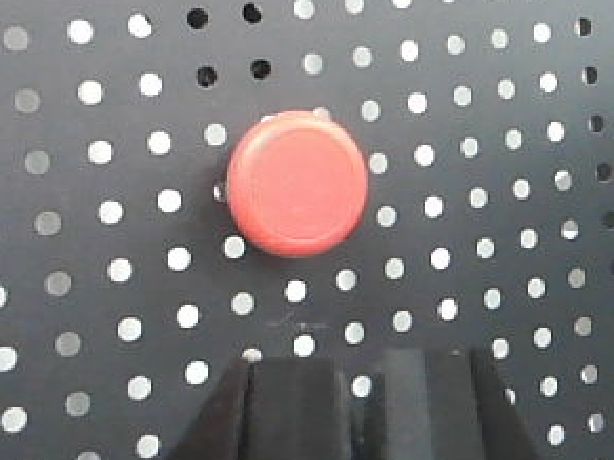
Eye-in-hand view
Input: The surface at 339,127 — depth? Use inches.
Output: 11.7 in
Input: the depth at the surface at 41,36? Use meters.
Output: 0.265 m
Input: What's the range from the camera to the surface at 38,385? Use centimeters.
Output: 27.1 cm
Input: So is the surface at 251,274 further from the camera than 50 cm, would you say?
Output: No
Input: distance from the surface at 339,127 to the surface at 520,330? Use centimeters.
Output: 8.9 cm
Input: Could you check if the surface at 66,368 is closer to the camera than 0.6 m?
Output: Yes
